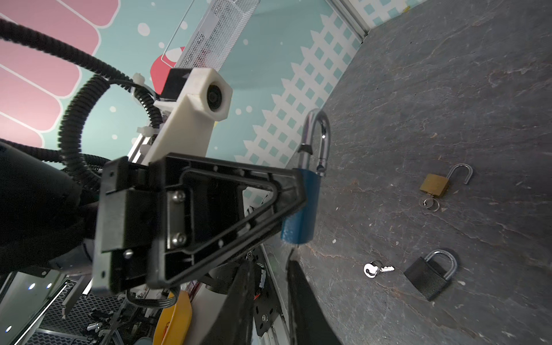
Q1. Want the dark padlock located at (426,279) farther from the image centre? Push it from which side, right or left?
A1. Left

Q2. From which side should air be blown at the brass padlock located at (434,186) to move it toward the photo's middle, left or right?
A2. Right

